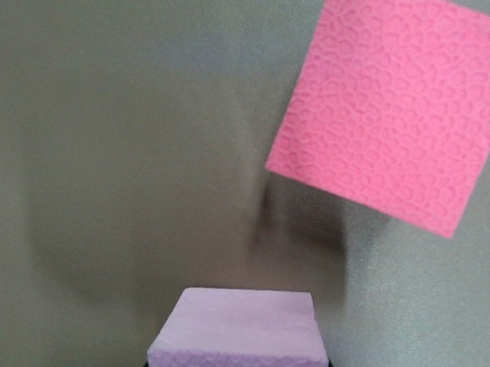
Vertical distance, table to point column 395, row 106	0.058 m
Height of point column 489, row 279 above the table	0.000 m
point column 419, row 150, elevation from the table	0.058 m
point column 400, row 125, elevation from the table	0.058 m
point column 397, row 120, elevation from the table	0.058 m
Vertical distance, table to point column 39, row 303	0.000 m
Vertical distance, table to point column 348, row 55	0.058 m
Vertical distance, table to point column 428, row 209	0.058 m
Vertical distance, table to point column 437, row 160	0.058 m
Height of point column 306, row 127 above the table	0.058 m
